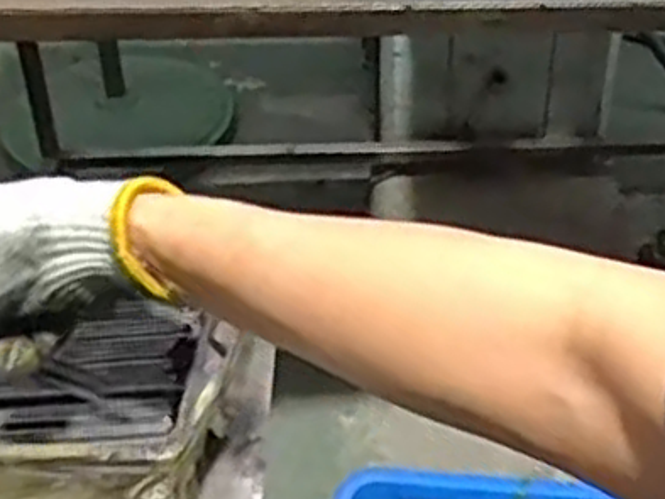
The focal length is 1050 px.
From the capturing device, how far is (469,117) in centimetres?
173.8

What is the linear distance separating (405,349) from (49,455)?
0.181 m

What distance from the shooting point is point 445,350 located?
388 millimetres

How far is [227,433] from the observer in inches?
23.26

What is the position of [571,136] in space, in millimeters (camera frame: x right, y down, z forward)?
(405, -192, 1748)

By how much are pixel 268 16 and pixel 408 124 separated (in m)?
1.032

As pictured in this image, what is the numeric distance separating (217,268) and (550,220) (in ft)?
4.364

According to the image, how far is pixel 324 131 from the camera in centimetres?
204.6

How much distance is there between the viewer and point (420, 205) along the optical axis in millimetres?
1744

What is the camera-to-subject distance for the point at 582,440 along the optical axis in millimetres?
365

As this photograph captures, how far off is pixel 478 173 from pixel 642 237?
293 millimetres

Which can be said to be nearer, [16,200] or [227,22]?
[16,200]

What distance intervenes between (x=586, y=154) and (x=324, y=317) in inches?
55.76

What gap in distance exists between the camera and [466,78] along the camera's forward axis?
5.480ft

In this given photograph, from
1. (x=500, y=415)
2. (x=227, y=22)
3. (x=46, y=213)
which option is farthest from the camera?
(x=227, y=22)

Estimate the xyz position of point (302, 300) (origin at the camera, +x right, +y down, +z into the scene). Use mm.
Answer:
(-11, 19, 417)

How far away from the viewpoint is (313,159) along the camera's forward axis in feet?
5.847

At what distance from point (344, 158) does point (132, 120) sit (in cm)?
39.5

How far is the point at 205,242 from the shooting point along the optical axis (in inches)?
17.15

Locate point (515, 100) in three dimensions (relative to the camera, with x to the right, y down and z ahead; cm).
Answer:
(30.2, -24.5, 170.4)

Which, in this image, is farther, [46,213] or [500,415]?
[46,213]

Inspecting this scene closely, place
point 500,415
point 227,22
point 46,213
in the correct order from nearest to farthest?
point 500,415
point 46,213
point 227,22
